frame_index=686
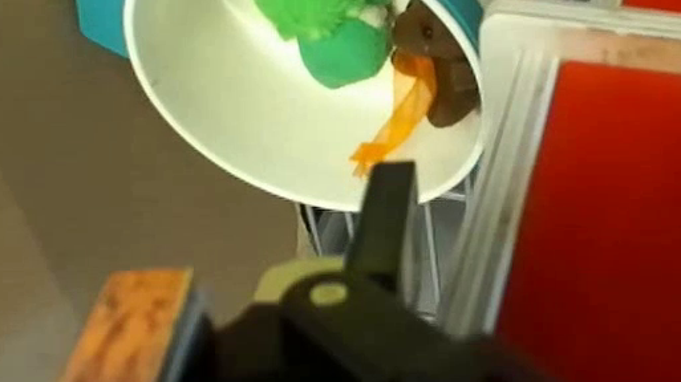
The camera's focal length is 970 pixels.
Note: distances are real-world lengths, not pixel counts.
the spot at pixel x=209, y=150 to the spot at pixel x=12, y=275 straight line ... 8.3 centimeters
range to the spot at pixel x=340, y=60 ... 35.3 centimeters
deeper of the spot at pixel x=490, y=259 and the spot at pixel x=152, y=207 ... The spot at pixel x=152, y=207
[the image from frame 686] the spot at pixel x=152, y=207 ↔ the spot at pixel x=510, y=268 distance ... 26.8 centimeters
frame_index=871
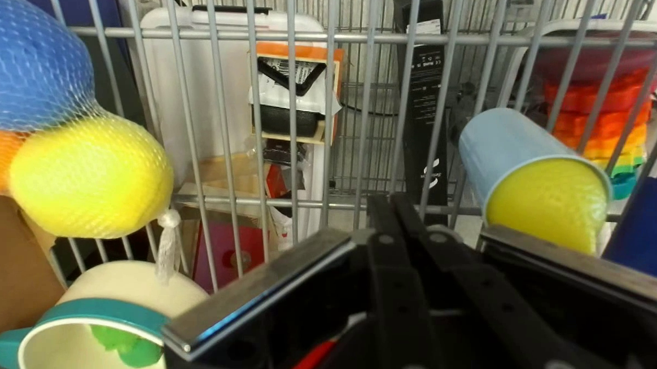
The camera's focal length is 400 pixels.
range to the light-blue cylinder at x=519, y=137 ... 17.9 centimeters
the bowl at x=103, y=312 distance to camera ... 23.3 centimeters
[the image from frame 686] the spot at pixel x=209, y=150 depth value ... 35.8 centimeters
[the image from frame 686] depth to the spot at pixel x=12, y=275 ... 37.6 centimeters
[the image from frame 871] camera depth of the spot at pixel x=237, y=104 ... 64.8 centimeters
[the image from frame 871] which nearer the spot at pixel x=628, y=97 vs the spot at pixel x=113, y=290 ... The spot at pixel x=113, y=290
